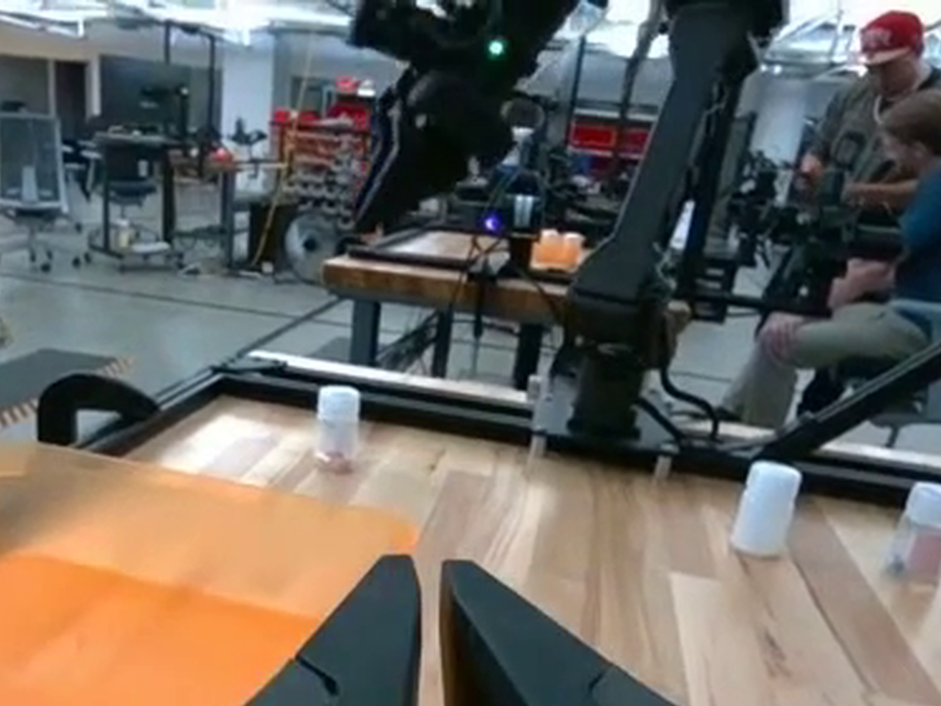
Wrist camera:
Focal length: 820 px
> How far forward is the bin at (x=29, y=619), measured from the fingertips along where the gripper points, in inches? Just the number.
10.8
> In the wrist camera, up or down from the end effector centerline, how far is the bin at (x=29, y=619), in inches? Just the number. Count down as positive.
6.6
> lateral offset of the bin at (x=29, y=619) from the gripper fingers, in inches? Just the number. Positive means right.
-7.3
